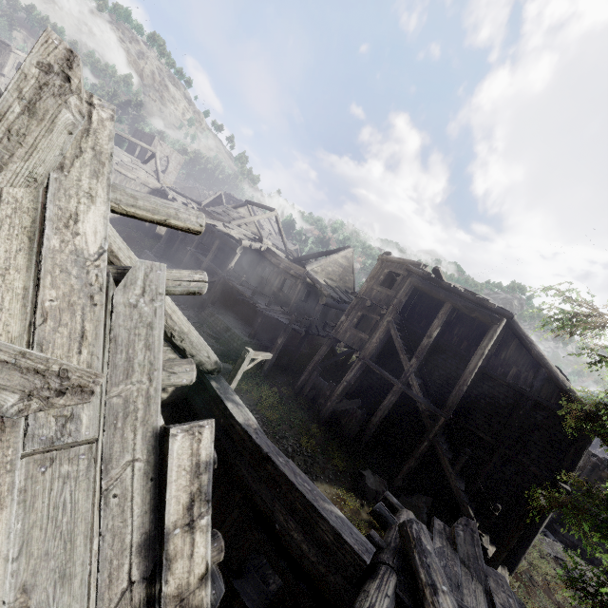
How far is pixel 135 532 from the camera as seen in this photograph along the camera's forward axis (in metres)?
2.12

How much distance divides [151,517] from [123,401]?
87cm

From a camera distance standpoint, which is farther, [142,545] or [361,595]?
[361,595]

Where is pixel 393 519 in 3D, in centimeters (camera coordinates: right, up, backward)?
(163, -392, -553)

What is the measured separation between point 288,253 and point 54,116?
29.4 meters

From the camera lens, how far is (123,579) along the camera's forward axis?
6.63 ft

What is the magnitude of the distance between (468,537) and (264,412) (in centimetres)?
1076

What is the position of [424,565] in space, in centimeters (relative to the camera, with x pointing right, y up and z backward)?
(156, -340, -395)

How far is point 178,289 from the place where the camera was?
2.68 metres

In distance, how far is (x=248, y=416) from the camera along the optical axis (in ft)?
18.1

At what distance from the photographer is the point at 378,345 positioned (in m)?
17.0

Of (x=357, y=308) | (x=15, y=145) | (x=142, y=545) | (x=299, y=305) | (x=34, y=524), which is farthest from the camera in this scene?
(x=299, y=305)

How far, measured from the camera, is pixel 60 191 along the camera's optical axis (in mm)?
2082

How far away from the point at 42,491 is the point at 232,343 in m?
17.2

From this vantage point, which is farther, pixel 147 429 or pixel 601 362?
pixel 601 362

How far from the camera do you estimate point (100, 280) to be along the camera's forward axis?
2.19 metres

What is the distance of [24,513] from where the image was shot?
5.75 feet

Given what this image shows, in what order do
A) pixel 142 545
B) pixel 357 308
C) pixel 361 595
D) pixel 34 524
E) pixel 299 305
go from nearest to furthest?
pixel 34 524
pixel 142 545
pixel 361 595
pixel 357 308
pixel 299 305

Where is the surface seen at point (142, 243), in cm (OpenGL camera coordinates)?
(-1635, 613, -3088)

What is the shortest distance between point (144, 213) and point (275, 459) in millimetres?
4123

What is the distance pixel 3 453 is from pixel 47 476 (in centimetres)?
28

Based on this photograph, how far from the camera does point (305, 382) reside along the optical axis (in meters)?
18.1

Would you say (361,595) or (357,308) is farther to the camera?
(357,308)
